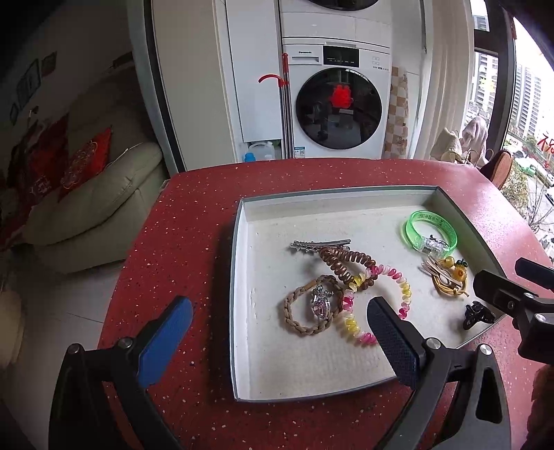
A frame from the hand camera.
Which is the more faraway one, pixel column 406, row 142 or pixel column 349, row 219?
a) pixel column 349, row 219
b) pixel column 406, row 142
b) pixel column 406, row 142
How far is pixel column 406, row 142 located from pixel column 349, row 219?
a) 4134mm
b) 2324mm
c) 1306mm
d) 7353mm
c) 1306mm
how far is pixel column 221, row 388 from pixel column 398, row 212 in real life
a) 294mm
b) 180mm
a) 294mm
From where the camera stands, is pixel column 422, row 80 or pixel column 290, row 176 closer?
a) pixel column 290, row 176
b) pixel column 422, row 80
a) pixel column 290, row 176
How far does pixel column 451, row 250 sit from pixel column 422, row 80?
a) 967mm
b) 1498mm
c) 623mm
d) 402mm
b) 1498mm
